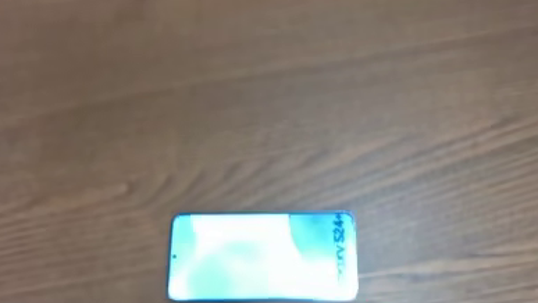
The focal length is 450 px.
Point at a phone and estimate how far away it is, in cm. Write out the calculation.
Location: (264, 259)
Opposite edges: (168, 258), (357, 256)
Size in the image = √((357 - 168)² + (258 - 256)²) = 189 px
True size ≈ 16.0 cm
Depth = focal length × true size / size in the image = 450 × 16.0 / 189 = 38.1 cm
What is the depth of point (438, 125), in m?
0.433
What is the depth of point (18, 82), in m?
0.437
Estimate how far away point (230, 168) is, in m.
0.415
